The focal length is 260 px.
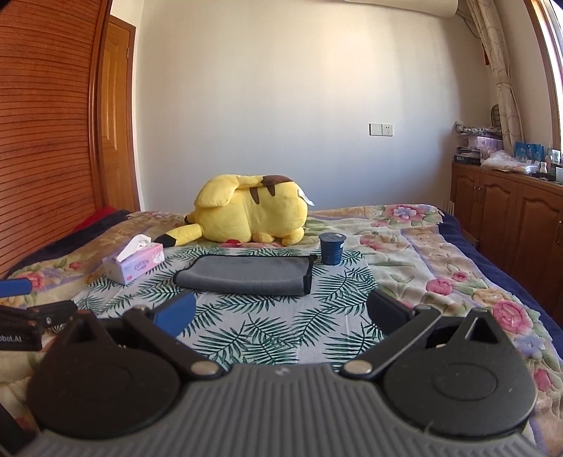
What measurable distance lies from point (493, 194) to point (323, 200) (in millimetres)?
1172

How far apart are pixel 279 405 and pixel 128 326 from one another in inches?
2.33

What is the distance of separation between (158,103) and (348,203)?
1.687 meters

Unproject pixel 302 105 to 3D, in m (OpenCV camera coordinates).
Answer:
(0.136, -0.862, 1.656)

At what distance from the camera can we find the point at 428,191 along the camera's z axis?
5.639 ft

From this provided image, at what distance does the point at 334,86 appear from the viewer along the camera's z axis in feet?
5.203

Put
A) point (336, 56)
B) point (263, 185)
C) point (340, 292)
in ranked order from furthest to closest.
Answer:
1. point (336, 56)
2. point (263, 185)
3. point (340, 292)

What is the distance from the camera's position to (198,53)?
158.4 cm

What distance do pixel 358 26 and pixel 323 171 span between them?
116.1 cm

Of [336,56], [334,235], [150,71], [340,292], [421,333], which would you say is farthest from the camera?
[150,71]

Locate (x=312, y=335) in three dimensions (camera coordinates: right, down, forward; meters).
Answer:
(0.047, 0.167, 0.390)

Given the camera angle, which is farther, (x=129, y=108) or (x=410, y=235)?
(x=129, y=108)

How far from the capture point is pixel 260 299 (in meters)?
0.497

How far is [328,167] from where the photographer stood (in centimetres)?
177.5

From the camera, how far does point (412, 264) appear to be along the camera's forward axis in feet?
2.102

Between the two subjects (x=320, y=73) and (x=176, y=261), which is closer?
(x=176, y=261)

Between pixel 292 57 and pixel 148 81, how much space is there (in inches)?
46.48

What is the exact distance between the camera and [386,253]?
73.5cm

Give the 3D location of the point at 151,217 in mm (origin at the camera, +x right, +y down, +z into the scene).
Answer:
(-592, -57, 1079)

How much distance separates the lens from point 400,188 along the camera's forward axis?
1.748 meters

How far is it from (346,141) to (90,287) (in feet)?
5.526

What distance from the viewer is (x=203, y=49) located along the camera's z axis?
1.571m

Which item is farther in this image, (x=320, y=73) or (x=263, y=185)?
(x=320, y=73)
